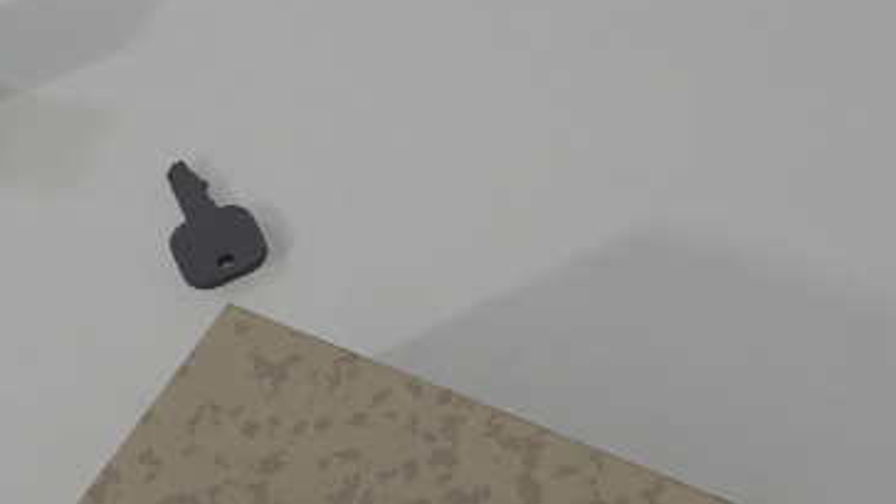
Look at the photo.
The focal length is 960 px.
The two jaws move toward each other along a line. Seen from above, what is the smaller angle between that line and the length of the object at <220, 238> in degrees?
61
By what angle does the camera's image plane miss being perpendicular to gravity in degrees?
38
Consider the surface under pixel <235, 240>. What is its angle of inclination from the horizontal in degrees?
1
